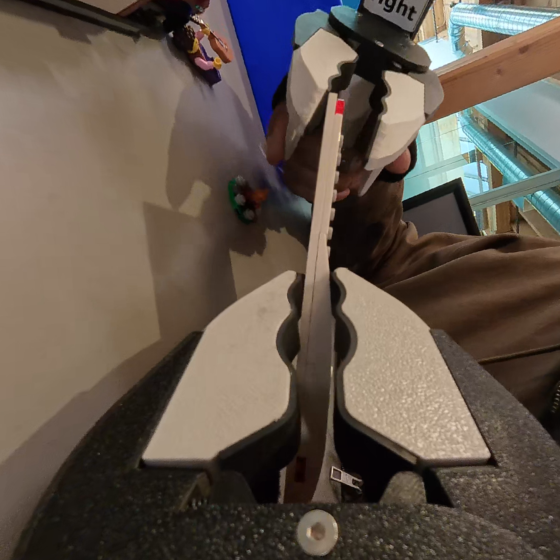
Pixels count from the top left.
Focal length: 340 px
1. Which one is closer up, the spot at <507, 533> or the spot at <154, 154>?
The spot at <507, 533>
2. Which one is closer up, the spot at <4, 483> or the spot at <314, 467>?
The spot at <4, 483>
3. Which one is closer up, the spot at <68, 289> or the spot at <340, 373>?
The spot at <340, 373>
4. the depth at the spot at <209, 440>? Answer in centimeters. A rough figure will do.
Roughly 7 cm
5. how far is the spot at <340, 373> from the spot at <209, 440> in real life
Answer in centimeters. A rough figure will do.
Roughly 3 cm
